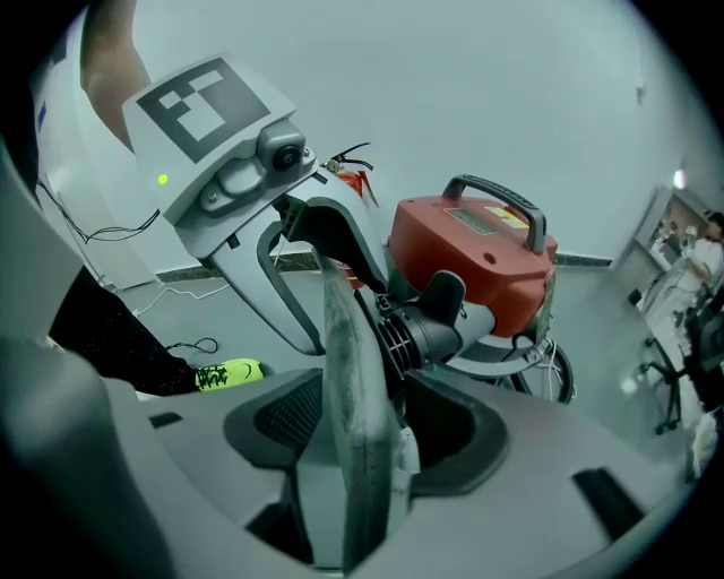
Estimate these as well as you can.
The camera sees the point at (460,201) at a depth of 206 millimeters.
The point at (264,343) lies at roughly 529 millimeters from the camera.
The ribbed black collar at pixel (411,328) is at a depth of 131 millimeters.
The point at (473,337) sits 140 millimeters from the camera.
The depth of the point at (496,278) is 115 millimeters.
